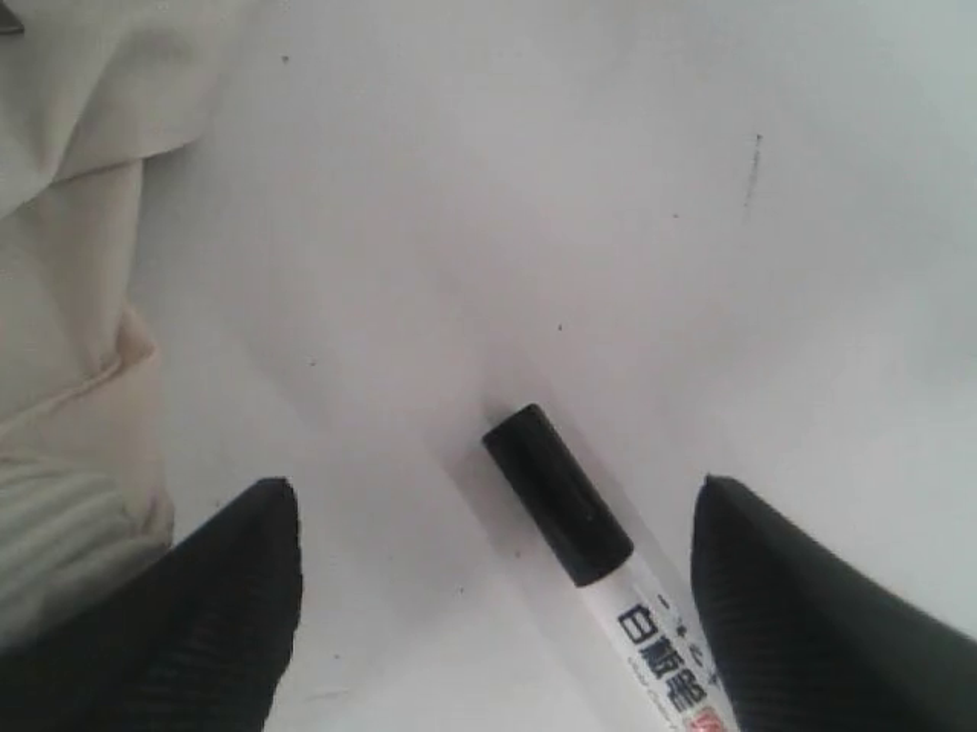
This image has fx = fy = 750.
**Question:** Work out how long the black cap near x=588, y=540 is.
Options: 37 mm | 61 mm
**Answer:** 37 mm

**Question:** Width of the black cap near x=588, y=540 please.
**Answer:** 14 mm

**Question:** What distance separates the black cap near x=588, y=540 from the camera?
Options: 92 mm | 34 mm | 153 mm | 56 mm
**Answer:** 153 mm

